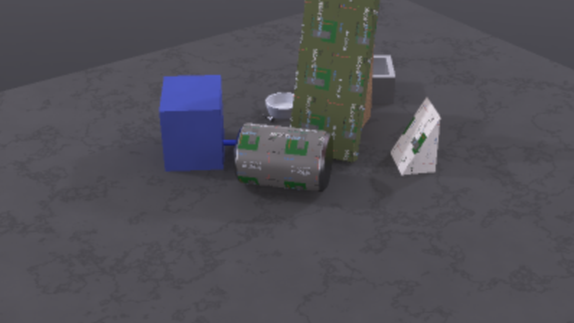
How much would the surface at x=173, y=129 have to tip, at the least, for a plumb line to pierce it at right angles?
90 degrees
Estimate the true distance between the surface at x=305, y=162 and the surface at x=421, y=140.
163mm
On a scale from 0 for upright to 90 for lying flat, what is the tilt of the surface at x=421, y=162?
1 degree
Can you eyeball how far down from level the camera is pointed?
30 degrees
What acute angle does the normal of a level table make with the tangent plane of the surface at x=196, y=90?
90 degrees
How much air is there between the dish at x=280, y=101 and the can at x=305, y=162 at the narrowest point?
127mm
